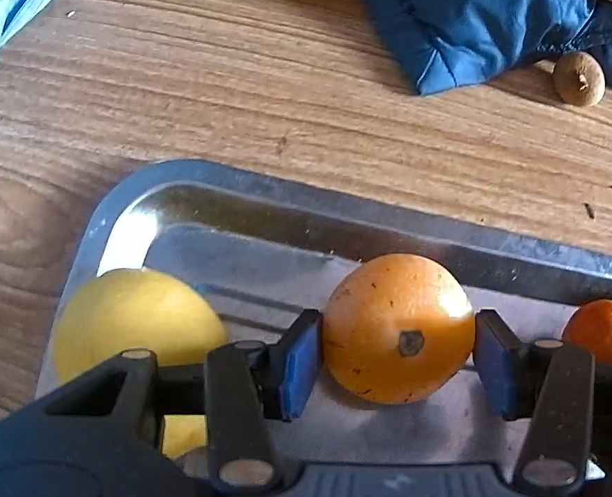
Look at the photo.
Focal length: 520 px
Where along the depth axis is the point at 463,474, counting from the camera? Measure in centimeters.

6.1

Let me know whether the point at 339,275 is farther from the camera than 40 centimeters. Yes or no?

No.

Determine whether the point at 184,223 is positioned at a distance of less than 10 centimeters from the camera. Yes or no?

No.

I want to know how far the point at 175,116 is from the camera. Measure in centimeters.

21.8

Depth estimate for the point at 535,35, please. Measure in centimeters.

21.3

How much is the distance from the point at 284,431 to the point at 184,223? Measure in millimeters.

86

